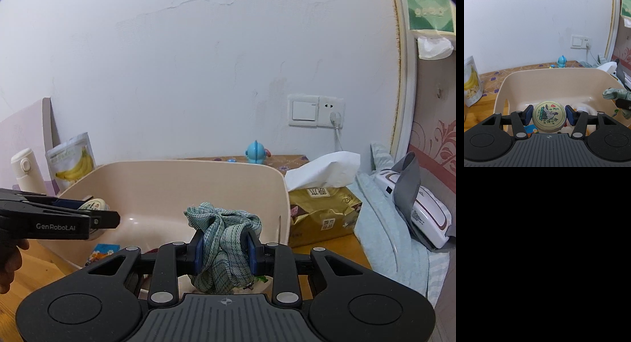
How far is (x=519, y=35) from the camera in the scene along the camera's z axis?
1.394 feet

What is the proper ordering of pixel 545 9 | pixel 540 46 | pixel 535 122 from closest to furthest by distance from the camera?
pixel 535 122
pixel 545 9
pixel 540 46

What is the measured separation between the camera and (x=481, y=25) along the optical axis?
0.31 metres

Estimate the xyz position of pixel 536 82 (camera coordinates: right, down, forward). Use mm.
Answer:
(-32, -2, 265)

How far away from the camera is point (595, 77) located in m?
0.29

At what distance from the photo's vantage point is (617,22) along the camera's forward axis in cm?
49.8

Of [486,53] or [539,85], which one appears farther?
[486,53]

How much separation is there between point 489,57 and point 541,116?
457mm

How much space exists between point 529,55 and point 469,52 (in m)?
0.34

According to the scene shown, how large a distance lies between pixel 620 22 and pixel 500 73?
0.94m

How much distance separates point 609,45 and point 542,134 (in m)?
0.88

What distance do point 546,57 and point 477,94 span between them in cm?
42.0

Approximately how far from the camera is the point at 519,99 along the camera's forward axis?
0.28 m

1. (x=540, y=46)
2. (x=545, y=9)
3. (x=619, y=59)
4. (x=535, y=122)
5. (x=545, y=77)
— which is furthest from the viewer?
(x=619, y=59)

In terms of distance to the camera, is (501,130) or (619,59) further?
(619,59)

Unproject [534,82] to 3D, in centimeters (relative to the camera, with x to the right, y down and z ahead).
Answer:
(-3.7, -0.3, 26.3)

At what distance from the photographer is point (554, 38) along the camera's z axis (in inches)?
19.81

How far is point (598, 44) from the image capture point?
2.086ft

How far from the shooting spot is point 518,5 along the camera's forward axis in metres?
0.33

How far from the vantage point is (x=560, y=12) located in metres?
0.42

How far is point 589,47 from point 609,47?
24.4 centimetres

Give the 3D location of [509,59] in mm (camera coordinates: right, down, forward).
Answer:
(-208, -129, 479)

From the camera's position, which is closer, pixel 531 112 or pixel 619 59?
pixel 531 112
